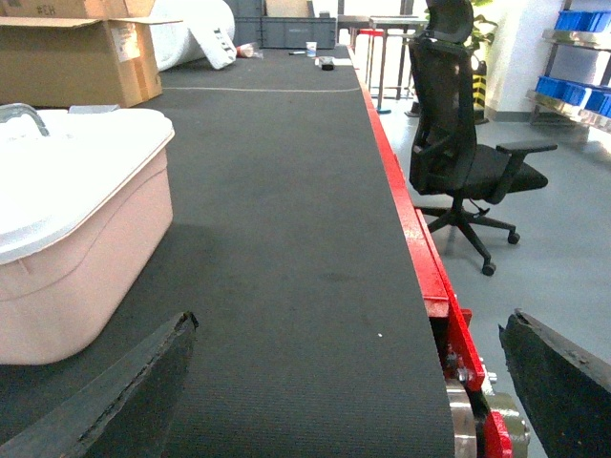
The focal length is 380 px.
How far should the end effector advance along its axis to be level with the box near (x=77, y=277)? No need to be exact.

182 mm

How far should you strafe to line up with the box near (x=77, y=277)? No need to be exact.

209 mm to the left

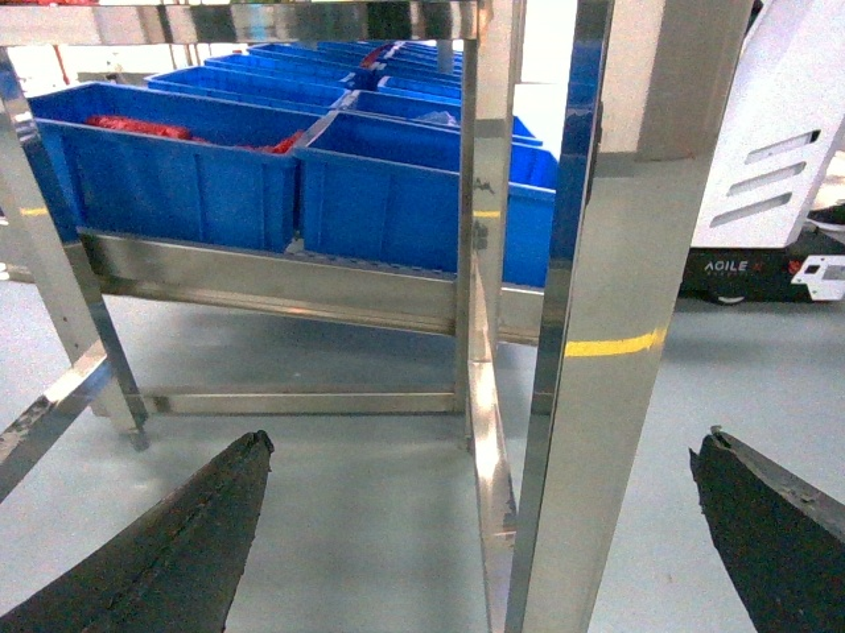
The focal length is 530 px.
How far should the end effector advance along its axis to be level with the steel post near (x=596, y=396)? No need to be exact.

92 mm

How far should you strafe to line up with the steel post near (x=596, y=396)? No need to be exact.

56 mm to the right

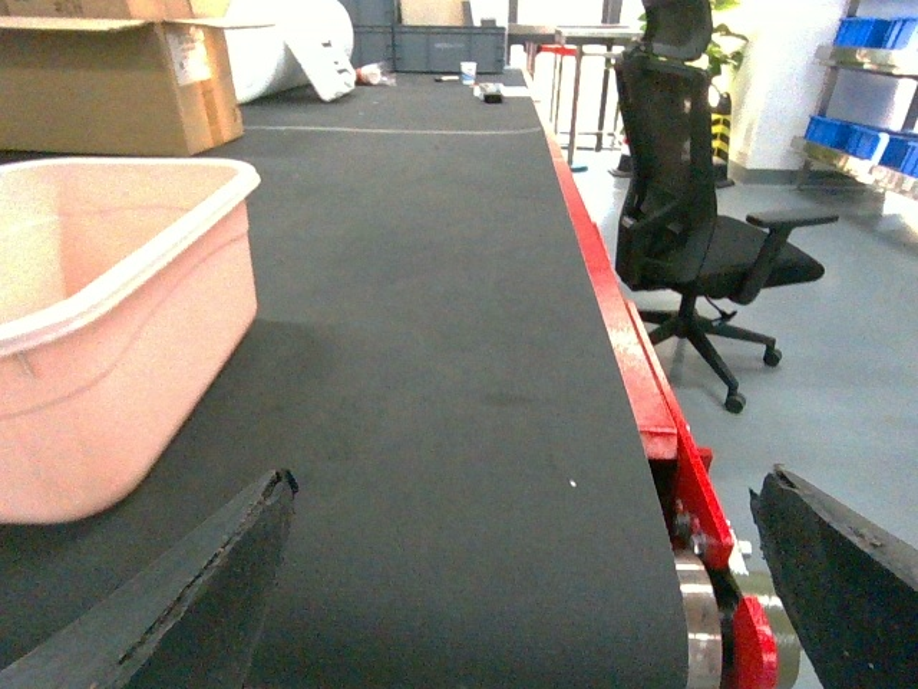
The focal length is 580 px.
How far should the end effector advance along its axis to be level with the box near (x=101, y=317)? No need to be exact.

189 mm

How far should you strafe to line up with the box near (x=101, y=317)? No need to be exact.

203 mm to the left

